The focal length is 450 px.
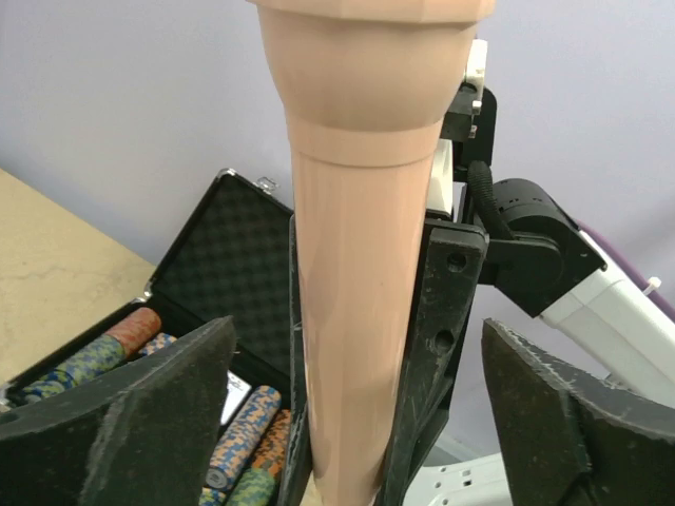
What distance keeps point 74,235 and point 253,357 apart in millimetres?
337

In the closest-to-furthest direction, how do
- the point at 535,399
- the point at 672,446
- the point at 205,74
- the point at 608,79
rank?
the point at 672,446 < the point at 535,399 < the point at 608,79 < the point at 205,74

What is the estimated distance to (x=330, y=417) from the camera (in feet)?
0.486

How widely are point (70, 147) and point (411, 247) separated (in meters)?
0.773

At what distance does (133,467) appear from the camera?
90 mm

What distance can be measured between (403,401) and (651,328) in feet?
0.693

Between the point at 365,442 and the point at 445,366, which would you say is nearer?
the point at 365,442

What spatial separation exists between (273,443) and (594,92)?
1.836ft

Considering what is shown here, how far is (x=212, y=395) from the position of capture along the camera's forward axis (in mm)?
132

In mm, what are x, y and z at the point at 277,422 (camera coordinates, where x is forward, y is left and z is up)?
(581, 74, -215)

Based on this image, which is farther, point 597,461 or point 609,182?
point 609,182

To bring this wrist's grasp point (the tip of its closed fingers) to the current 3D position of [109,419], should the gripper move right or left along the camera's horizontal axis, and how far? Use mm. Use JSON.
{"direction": "left", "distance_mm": 46}

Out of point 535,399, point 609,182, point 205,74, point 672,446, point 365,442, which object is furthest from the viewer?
point 205,74

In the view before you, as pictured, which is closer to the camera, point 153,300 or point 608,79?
point 608,79

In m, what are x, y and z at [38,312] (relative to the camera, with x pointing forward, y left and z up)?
(0.591, 0.366, -0.074)

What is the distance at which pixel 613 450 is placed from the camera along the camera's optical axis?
6.4 centimetres

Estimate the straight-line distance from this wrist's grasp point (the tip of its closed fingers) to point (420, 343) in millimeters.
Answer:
41

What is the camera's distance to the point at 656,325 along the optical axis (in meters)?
0.278

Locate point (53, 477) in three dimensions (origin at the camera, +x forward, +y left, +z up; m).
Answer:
(0.069, 0.041, -0.033)

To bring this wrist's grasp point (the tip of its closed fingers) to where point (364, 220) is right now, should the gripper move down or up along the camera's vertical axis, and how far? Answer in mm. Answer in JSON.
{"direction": "up", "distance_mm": 33}

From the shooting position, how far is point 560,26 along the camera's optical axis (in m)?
0.481

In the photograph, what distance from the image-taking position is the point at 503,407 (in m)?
0.120

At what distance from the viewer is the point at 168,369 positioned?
0.105m

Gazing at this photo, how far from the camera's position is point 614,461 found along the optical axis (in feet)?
0.209

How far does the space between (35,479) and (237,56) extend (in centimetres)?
62.5

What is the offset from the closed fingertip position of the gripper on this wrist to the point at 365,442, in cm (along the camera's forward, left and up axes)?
(0.7, -0.3, -4.0)

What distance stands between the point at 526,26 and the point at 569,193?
0.671 feet
